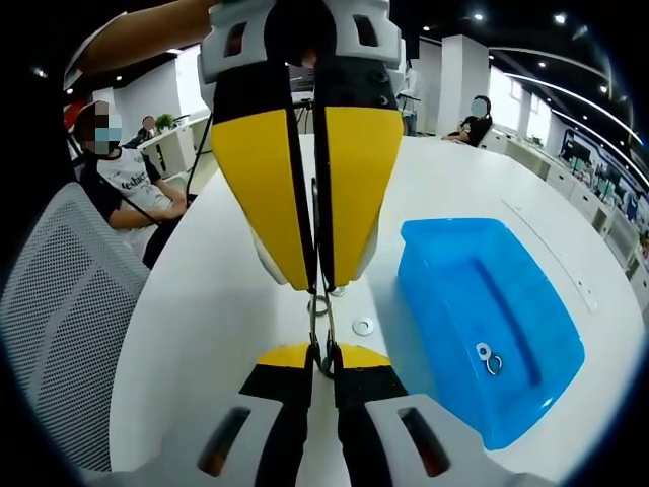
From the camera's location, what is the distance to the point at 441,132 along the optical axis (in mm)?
3382

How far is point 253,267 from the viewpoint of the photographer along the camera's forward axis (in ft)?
0.639

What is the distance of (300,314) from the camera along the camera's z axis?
15.8 cm

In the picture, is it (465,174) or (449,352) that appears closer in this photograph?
(449,352)

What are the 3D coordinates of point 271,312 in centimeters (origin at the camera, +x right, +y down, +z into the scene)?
(-4.4, 5.1, 15.9)

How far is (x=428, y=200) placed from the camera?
11.47 inches

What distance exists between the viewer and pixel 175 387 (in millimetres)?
102

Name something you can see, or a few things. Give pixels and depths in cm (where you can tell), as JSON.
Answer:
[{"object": "blue container", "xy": [537, 305]}, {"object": "thin tweezers", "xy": [325, 340]}, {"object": "bench", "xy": [204, 336], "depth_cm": 13.8}]

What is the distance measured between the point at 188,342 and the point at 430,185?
40.0cm

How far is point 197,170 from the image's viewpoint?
8.701ft

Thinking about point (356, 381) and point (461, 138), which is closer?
point (356, 381)

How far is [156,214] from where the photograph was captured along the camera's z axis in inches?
23.12

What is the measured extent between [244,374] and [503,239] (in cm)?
24.9

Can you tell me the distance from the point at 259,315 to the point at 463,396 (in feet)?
0.500

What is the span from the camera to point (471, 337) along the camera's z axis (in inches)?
5.14

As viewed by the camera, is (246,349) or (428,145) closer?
(246,349)

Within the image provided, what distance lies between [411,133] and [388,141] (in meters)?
2.653

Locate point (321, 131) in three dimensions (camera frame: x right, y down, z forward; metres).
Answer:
(-0.001, -0.029, 0.048)
